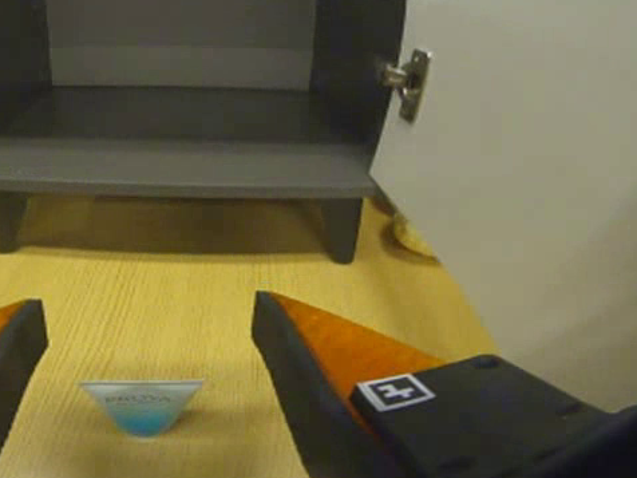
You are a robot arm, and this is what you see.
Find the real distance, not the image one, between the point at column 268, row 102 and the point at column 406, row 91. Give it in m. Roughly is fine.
Straight line: 0.26 m.
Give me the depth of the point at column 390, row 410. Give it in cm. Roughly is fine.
It's about 9 cm away.
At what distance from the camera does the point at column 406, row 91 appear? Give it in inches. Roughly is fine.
It's about 13 in away.
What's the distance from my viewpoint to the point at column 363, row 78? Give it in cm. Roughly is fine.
Estimated at 43 cm.
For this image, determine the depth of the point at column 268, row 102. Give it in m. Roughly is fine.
It's about 0.53 m away.
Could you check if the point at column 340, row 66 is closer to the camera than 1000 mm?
Yes.
